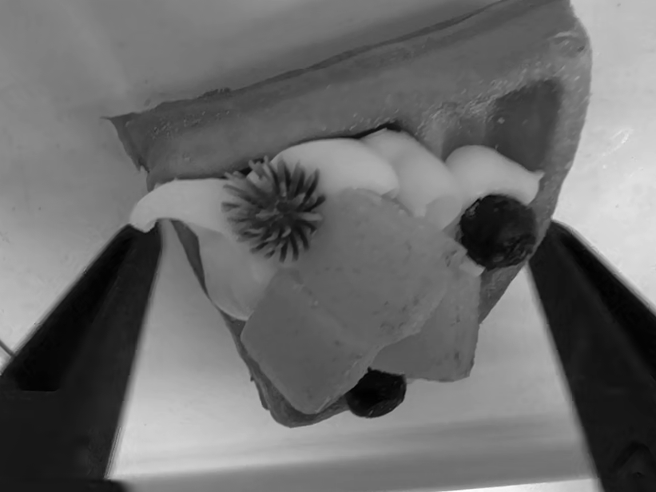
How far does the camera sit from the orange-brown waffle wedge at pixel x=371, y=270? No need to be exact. Approximately 8 cm.
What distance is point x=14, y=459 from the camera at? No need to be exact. Approximately 6 cm.
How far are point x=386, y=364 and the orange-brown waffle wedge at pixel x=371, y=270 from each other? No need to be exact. Approximately 2 cm.
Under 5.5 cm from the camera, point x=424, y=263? No.
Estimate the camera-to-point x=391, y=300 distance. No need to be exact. Approximately 8 cm.
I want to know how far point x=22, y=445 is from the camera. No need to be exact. Approximately 6 cm.
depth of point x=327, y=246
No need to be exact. Approximately 8 cm.
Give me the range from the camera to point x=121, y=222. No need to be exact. Approximately 13 cm.
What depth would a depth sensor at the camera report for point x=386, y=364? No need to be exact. Approximately 9 cm.
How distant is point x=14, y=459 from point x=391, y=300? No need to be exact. Approximately 5 cm.
